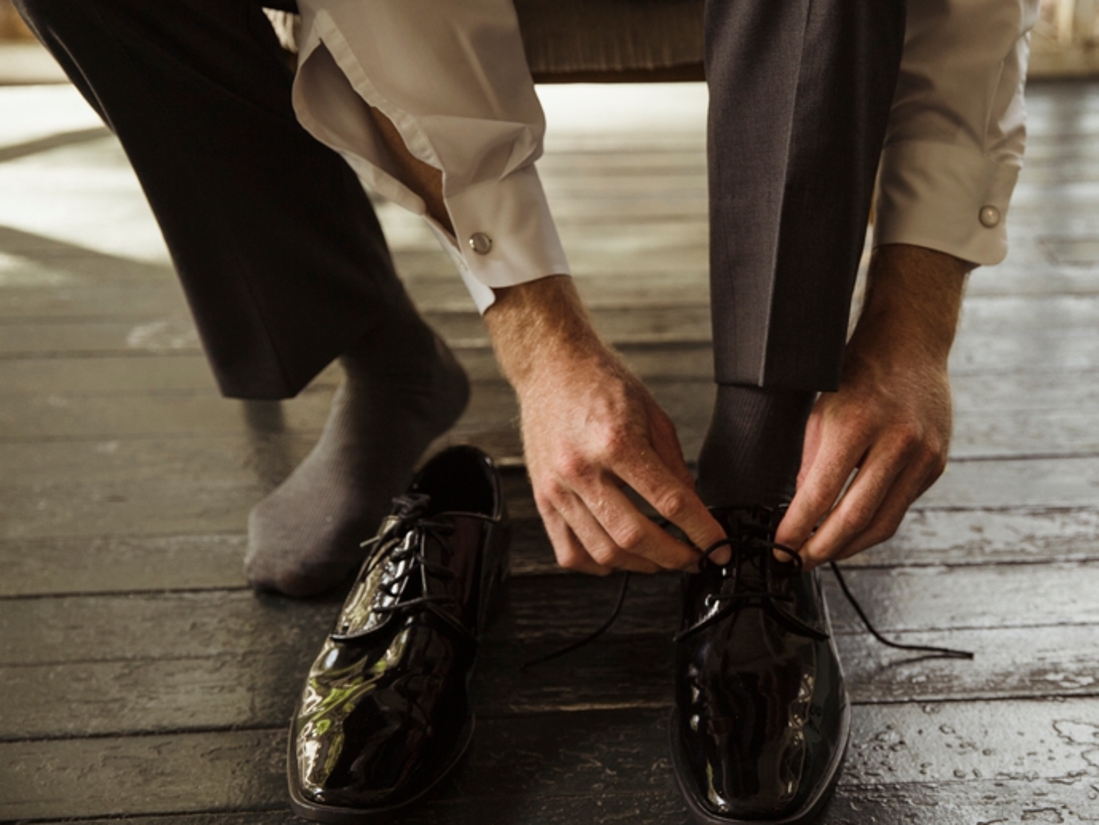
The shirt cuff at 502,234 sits 79.2 centimetres from the camera.
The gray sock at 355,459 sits 97.7 centimetres from the camera.
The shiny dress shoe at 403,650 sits 80.0 centimetres from the camera.
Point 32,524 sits 101.9 centimetres from the camera.
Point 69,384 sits 122.1 centimetres from the camera.
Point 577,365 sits 76.6 centimetres from the camera.
